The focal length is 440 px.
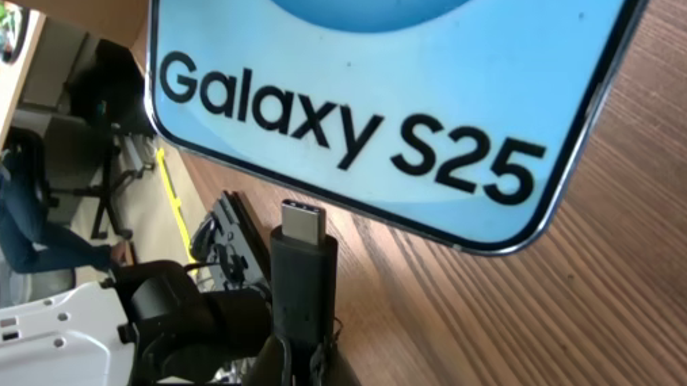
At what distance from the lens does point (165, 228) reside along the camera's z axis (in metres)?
2.002

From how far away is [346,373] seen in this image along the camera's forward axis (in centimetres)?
7.4

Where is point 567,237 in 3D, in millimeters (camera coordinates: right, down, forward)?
(136, 27, 281)

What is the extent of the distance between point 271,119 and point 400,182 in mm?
23

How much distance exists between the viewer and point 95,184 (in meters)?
2.424

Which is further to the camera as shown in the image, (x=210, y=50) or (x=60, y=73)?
(x=60, y=73)

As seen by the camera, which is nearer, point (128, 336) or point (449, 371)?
point (128, 336)

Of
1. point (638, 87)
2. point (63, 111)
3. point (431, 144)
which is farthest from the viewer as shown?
point (63, 111)

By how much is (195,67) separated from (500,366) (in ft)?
0.964

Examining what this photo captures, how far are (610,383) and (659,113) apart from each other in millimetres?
154

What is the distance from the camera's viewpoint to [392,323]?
35.3 cm

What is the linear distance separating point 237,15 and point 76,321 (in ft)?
0.928

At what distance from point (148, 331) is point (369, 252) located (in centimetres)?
18.2

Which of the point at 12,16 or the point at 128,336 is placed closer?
the point at 128,336

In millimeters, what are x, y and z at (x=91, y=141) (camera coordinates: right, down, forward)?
(-1355, -278, 2242)

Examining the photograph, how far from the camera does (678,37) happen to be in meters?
0.256

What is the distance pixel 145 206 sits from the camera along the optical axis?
7.053 ft

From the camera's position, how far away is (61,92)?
2017mm

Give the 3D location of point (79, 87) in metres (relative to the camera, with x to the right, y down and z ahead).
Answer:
(-1.272, -0.510, 2.001)

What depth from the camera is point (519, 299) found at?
295mm

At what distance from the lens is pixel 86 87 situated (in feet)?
6.516

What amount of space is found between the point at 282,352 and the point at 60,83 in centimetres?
239.6

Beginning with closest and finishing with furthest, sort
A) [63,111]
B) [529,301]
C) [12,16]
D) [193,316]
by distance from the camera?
[529,301]
[193,316]
[12,16]
[63,111]
